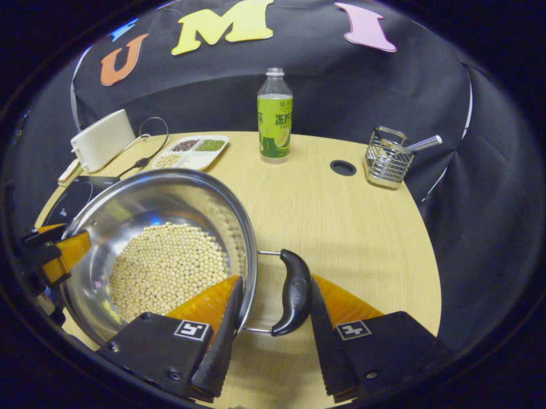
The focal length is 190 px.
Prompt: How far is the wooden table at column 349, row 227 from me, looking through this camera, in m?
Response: 0.25 metres

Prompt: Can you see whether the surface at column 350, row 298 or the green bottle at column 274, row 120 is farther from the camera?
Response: the green bottle at column 274, row 120

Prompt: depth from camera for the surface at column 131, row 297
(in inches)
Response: 6 inches

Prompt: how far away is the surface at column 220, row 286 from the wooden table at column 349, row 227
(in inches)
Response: 8 inches

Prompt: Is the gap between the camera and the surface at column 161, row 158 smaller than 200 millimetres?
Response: no

